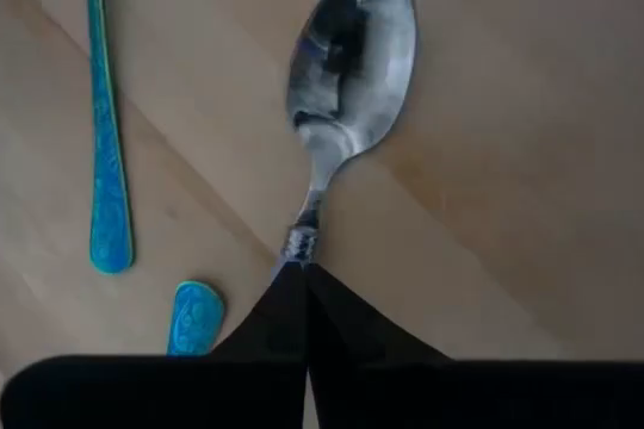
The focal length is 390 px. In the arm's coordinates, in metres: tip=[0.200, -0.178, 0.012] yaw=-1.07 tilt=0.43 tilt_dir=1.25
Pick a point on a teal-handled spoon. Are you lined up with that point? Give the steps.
Teal-handled spoon: pixel (110, 218)
Spot straight below the gripper: (323, 272)
Offset right in the image ≈ -0.082 m
Offset up in the image ≈ 0.017 m
Image right, in the arm's axes = (cos(yaw), sin(yaw)) = (cos(-1.07), sin(-1.07)) = (0.480, -0.877)
Image up, in the arm's axes = (-sin(yaw), cos(yaw)) = (0.877, 0.480)
Move = offset right × image right + offset up × image up = -0.082 × (0.480, -0.877) + 0.017 × (0.877, 0.480) = (-0.024, 0.080) m
New position = tip + move = (0.200, -0.178) + (-0.024, 0.080) = (0.176, -0.098) m
Length of the move = √((-0.024)² + 0.080²) = 0.084 m
Lined up (within 0.02 m)? 0.084 ≥ 0.02, so no
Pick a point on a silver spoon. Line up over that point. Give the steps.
Silver spoon: pixel (357, 45)
Spot straight below the gripper: (323, 272)
Offset right in the image ≈ 0.012 m
Offset up in the image ≈ 0.071 m
Image right, in the arm's axes = (cos(yaw), sin(yaw)) = (cos(-1.07), sin(-1.07)) = (0.480, -0.877)
Image up, in the arm's axes = (-sin(yaw), cos(yaw)) = (0.877, 0.480)
Move = offset right × image right + offset up × image up = 0.012 × (0.480, -0.877) + 0.071 × (0.877, 0.480) = (0.068, 0.024) m
New position = tip + move = (0.200, -0.178) + (0.068, 0.024) = (0.268, -0.154) m
Length of the move = √(0.068² + 0.024²) = 0.072 m
Lined up to begin with (within 0.02 m)? 0.072 ≥ 0.02, so no
